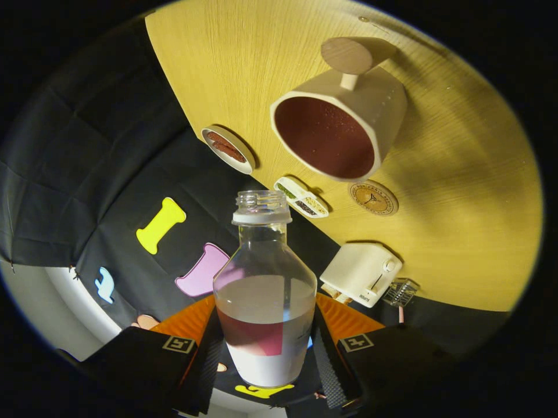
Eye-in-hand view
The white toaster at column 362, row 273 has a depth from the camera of 0.37 metres.
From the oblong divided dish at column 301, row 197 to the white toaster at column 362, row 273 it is 0.28 metres.
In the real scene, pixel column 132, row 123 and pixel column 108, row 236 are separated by 0.73 metres, point to point.
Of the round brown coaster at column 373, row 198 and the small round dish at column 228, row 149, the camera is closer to the round brown coaster.
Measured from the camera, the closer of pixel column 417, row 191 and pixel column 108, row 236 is pixel column 417, row 191.
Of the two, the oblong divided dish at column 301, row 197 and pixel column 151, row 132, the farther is pixel column 151, row 132.
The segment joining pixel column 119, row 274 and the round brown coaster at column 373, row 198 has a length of 1.18 metres.
